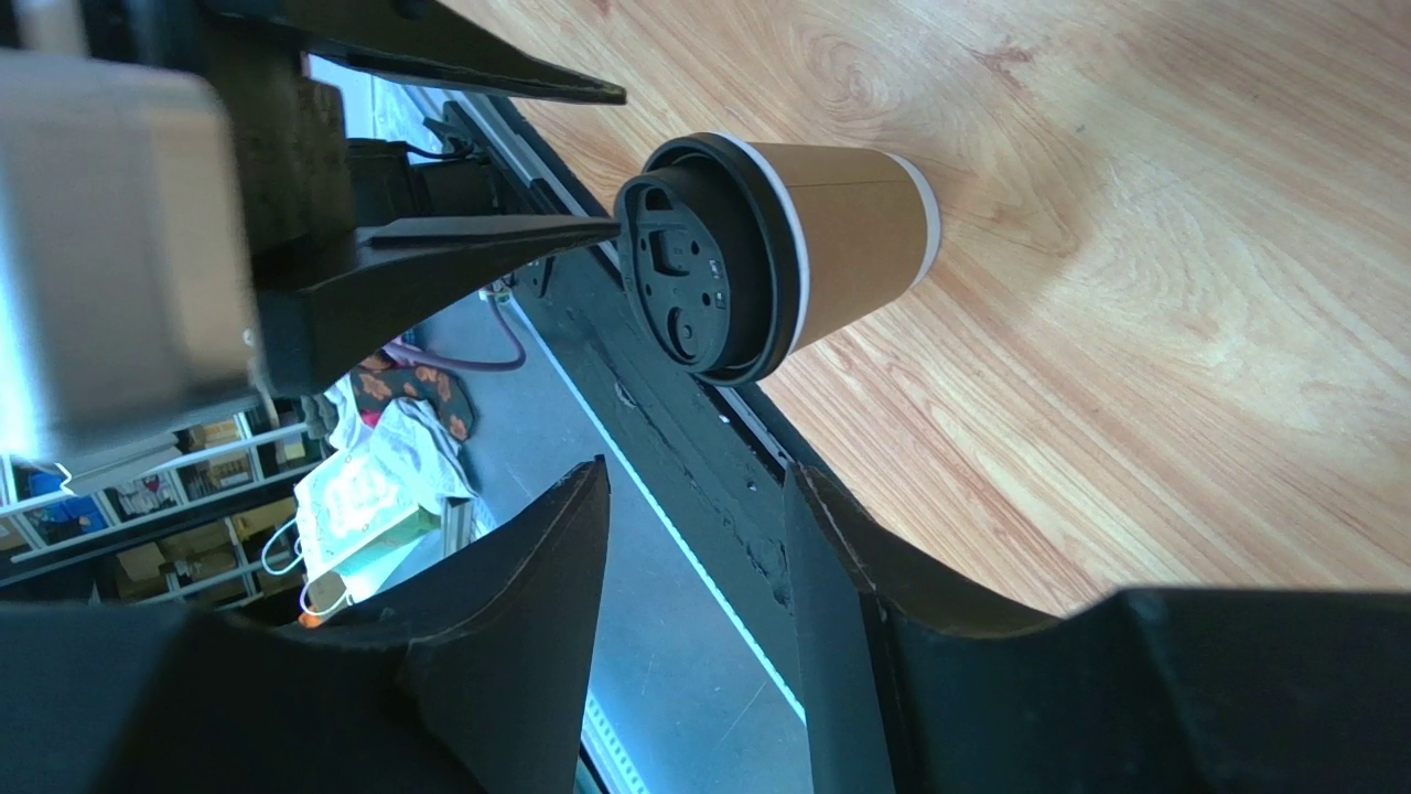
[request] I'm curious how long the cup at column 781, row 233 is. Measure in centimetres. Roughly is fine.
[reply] 11 centimetres.
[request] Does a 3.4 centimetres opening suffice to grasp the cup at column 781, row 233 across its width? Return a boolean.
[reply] False
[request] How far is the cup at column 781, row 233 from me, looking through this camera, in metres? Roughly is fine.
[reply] 0.22 metres.
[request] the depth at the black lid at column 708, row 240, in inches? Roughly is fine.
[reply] 9 inches.
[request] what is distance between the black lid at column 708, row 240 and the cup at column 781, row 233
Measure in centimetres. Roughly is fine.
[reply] 2 centimetres.
